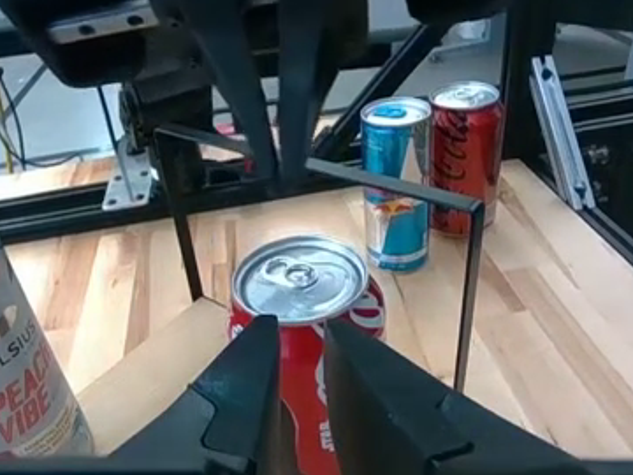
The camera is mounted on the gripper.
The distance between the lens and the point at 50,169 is seventy centimetres.
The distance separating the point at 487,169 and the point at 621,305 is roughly fourteen centimetres.
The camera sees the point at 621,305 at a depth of forty-four centimetres.
